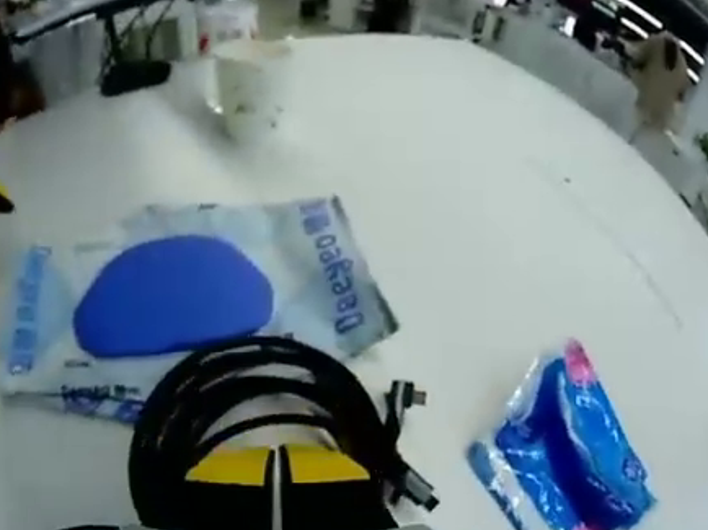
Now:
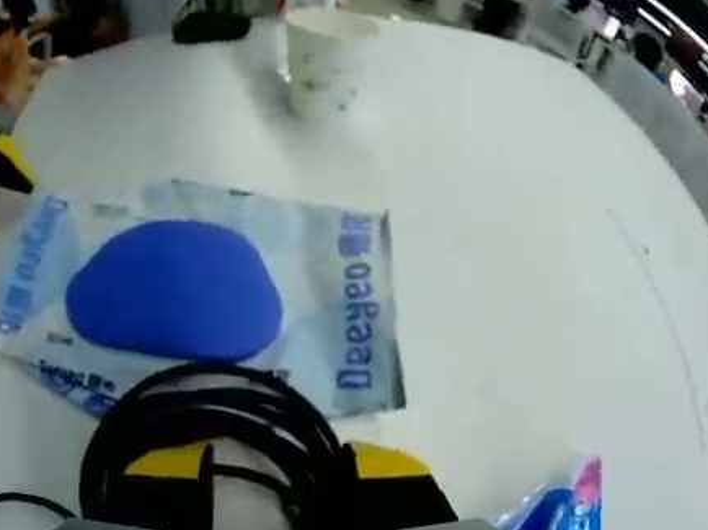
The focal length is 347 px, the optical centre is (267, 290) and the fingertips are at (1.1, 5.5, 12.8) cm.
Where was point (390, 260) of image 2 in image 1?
[350, 227]
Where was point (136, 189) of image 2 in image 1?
[112, 223]
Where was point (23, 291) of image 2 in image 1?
[28, 331]
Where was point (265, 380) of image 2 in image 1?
[276, 342]
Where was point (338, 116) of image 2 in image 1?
[271, 132]
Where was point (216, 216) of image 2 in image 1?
[192, 228]
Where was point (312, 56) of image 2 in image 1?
[241, 83]
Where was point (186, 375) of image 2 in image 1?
[206, 358]
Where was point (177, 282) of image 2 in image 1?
[174, 287]
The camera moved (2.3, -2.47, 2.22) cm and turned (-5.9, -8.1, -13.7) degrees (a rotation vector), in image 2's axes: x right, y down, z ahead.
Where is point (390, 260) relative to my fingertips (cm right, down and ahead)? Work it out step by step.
In image 1: (350, 227)
Lens distortion: small
With the camera's turn undone = (350, 227) rotated by (5.9, 8.1, 13.7) degrees = (424, 215)
Shift in y = 215 - 260 = -45 px
Pixels from centre = 215 - 290 = -75 px
Depth = (focal length × move down - pixels from centre × move ahead) / shift = (347 × (-2.47) - (-75) × 2.22) / (-45) = (-857.09 - (-166.5)) / (-45) = -690.59 / (-45) = 15.3 cm
Right of the camera ≈ 5.7 cm
Down from the camera ≈ -1.4 cm
From the fingertips = (right, down, depth) - fingertips = (5.7, -1.4, 15.3) - (1.1, 5.5, 12.8) = (4.6, -6.9, 2.5) cm
Would closing now pinch that exact spot? no
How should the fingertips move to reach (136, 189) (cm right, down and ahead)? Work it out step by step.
In image 1: (112, 223)
Lens distortion: large, but it mostly cancels out here
With the camera's turn undone = (112, 223) rotated by (5.9, 8.1, 13.7) degrees = (187, 161)
Shift in x = 187 - 136 = 51 px
Pixels from centre = 187 - 267 = -80 px
Depth = (focal length × move right - pixels from centre × move ahead) / shift = (347 × 2.3 - (-80) × 2.22) / 51 = (798.1 - (-177.6)) / 51 = 975.7 / 51 = 19.1 cm
Right of the camera ≈ -7.8 cm
Down from the camera ≈ -6.0 cm
From the fingertips = (right, down, depth) - fingertips = (-7.8, -6.0, 19.1) - (1.1, 5.5, 12.8) = (-8.9, -11.5, 6.3) cm
Would closing now pinch that exact spot? no
